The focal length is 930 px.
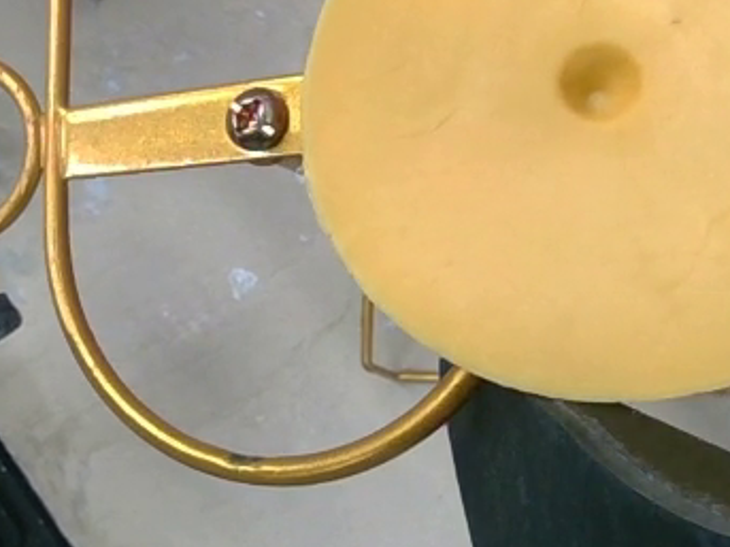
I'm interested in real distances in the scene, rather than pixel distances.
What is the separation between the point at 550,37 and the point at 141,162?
0.06m

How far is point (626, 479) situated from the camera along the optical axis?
0.09 metres

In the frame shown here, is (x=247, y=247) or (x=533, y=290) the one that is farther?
(x=247, y=247)

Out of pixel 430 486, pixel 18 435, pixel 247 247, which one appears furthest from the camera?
pixel 18 435

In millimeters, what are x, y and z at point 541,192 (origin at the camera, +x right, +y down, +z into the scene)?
(20, -9, 112)

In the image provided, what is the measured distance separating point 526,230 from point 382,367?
0.36m

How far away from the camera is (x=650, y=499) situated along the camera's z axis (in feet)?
0.28

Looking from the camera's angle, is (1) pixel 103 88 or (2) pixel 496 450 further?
(1) pixel 103 88

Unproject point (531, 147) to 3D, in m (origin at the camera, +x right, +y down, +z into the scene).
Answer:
(0.019, -0.015, 0.112)

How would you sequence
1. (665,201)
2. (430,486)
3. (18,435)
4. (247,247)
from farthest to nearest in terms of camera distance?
(18,435) → (247,247) → (430,486) → (665,201)

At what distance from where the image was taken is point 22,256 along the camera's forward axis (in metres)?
0.54

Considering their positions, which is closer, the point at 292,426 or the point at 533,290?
the point at 533,290

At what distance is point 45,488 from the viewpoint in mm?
523

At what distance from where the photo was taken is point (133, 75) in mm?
523

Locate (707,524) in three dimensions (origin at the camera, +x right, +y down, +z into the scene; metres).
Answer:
(0.026, 0.019, 0.077)

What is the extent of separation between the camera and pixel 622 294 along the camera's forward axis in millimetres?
108

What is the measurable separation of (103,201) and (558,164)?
1.470 ft

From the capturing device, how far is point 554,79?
11.2 cm

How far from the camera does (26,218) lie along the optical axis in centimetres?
53.7

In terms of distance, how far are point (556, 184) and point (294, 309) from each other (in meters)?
0.38

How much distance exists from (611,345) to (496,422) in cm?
2.5

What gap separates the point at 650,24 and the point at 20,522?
1.645ft

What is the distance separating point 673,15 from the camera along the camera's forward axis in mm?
109
